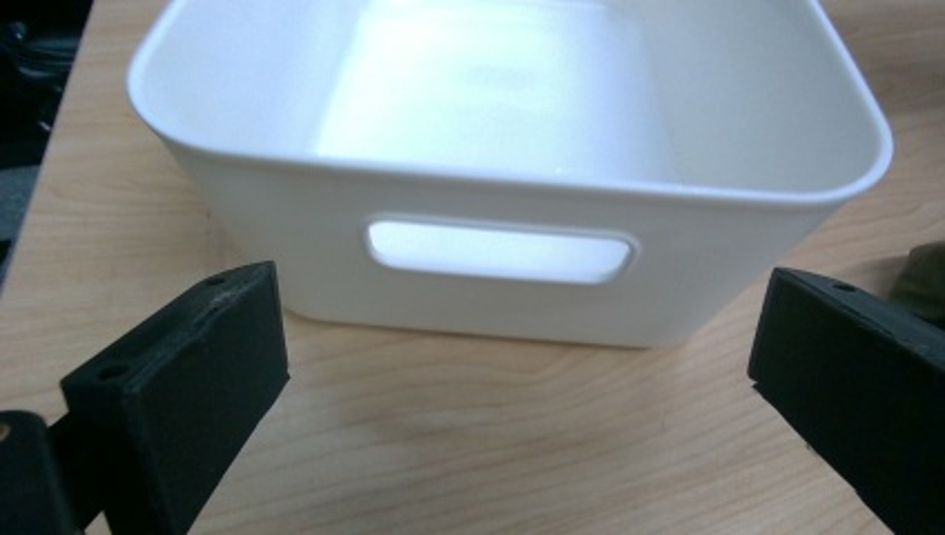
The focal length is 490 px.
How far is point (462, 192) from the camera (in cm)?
11.4
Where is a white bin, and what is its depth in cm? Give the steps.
Pixel: (591, 201)
Endpoints: (188, 172), (883, 172)
Apparent size = 883 - 188 = 695 px
True size: about 17.1 cm
Depth = focal length * true size / apparent size = 490 * 17.1 / 695 = 12.1 cm
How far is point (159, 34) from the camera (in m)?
0.14
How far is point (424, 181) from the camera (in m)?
0.11
